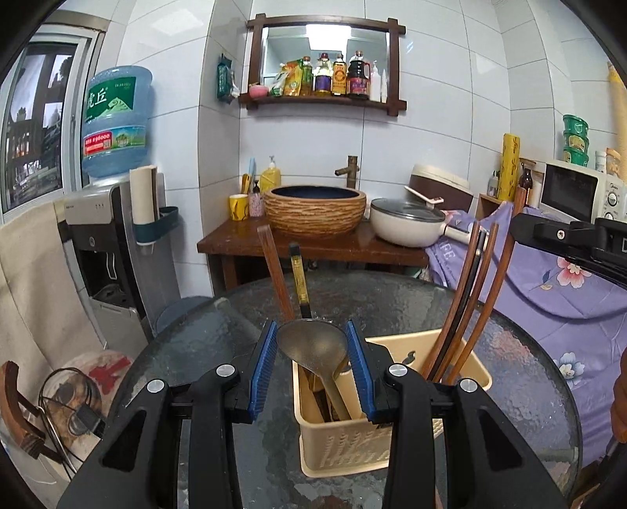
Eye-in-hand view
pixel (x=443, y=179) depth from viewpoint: 85 cm
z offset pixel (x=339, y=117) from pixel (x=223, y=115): 15 cm
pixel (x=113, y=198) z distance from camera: 50 cm
